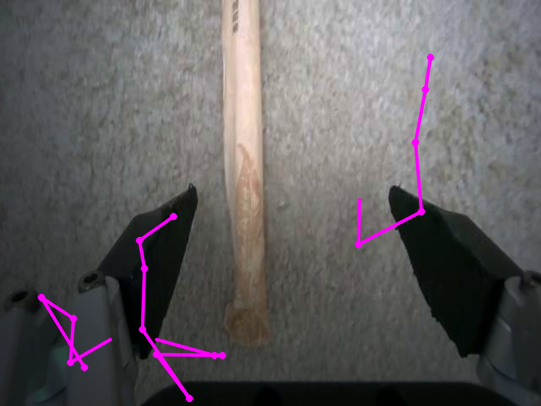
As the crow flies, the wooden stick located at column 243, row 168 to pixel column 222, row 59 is 1.8in.
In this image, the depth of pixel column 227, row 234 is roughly 5.0in.
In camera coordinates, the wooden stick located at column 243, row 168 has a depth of 4.6in.
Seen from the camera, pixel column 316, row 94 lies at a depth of 5.2in.
